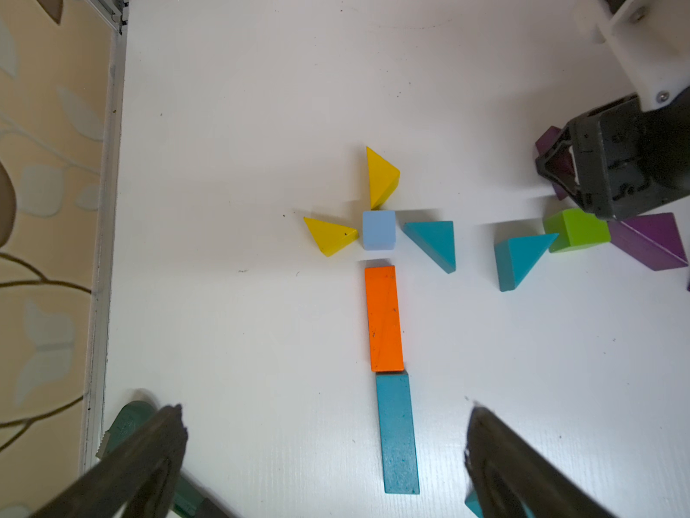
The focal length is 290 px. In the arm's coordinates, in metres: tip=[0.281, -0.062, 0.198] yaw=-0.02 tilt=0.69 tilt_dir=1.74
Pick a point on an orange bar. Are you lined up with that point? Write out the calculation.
Orange bar: pixel (381, 285)
Going straight down, the gripper lands at: (355, 356)
Gap right in the picture: about 0.028 m
Gap up in the picture: about 0.063 m
Picture right, in the arm's axes = (cos(yaw), sin(yaw)) = (cos(-0.02), sin(-0.02)) = (1.000, -0.020)
Picture up, in the arm's axes = (-sin(yaw), cos(yaw)) = (0.020, 1.000)
Move = gap right * picture right + gap up * picture up = 0.028 * (1.000, -0.020) + 0.063 * (0.020, 1.000) = (0.029, 0.062) m
New position = tip + move = (0.281, -0.062) + (0.029, 0.062) = (0.310, 0.000) m
Length of the move = sqrt(0.029^2 + 0.062^2) = 0.068 m
Lined up (within 0.02 m)? 0.068 >= 0.02, so no
